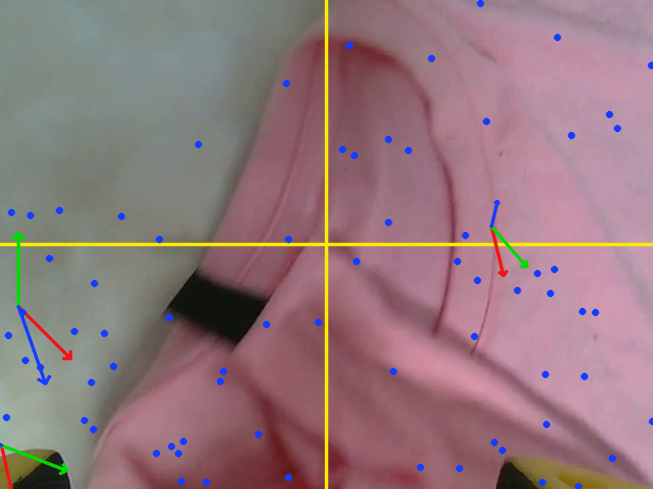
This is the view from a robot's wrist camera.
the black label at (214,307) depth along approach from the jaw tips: 58 mm.
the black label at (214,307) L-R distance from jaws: Left 19 mm.
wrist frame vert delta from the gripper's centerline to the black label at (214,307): Up 5 mm.
